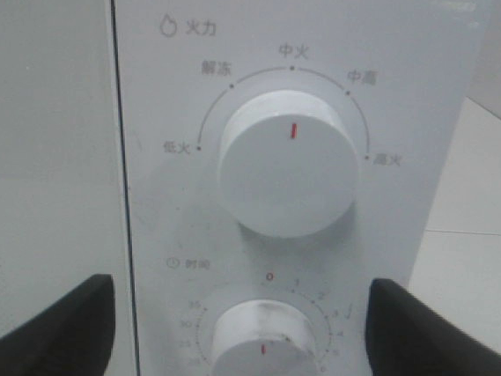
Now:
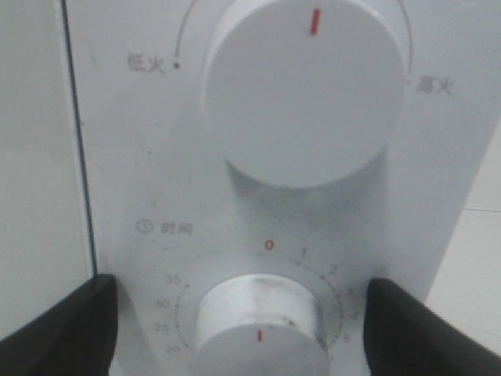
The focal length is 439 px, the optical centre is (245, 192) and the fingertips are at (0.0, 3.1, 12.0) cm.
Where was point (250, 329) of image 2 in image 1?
[255, 345]
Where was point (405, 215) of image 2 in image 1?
[375, 251]
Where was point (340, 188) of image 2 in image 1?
[322, 233]
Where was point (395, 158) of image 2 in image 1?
[363, 209]
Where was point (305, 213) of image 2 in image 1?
[296, 252]
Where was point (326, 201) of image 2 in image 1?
[313, 243]
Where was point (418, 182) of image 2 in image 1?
[383, 226]
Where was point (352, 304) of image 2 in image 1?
[338, 323]
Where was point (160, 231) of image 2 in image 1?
[185, 266]
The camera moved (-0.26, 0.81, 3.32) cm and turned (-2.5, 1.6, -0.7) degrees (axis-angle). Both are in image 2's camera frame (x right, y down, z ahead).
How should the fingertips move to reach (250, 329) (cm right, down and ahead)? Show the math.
In image 1: (255, 345)
Lens distortion: small
With the camera's turn undone = (255, 345) rotated by (2.5, -1.6, 0.7) degrees = (241, 324)
Disparity in x = 241 - 250 = -9 px, too small to triangulate
Estimated depth: about 10.8 cm
Right of the camera = (x - centre x) * depth / focal length = (250 - 245) * 10.8 / 439 = 0.1 cm
Down from the camera = (y - centre y) * depth / focal length = (329 - 192) * 10.8 / 439 = 3.4 cm
From the fingertips = (right, down, depth) - fingertips = (0.1, 3.4, 10.8) - (0.0, 3.1, 12.0) = (0.1, 0.3, -1.2) cm
Would the fingertips close on that exact spot? yes
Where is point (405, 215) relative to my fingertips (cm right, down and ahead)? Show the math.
In image 1: (375, 251)
Lens distortion: small
With the camera's turn undone = (375, 251) rotated by (2.5, -1.6, 0.7) degrees = (361, 233)
Disparity in x = 361 - 405 = -44 px
Pixels from centre = 361 - 245 = 116 px
Depth = (focal length * move right - pixels from centre * move ahead) / disparity = (439 * (-0.26) - 116 * 3.32) / (-44) = (-114.14 - 385.12) / (-44) = -499.26 / (-44) = 11.3 cm
Right of the camera = (x - centre x) * depth / focal length = (405 - 245) * 11.3 / 439 = 4.1 cm
Down from the camera = (y - centre y) * depth / focal length = (215 - 192) * 11.3 / 439 = 0.6 cm
From the fingertips = (right, down, depth) - fingertips = (4.1, 0.6, 11.3) - (0.0, 3.1, 12.0) = (4.1, -2.5, -0.7) cm
Would the fingertips close on that exact spot? no
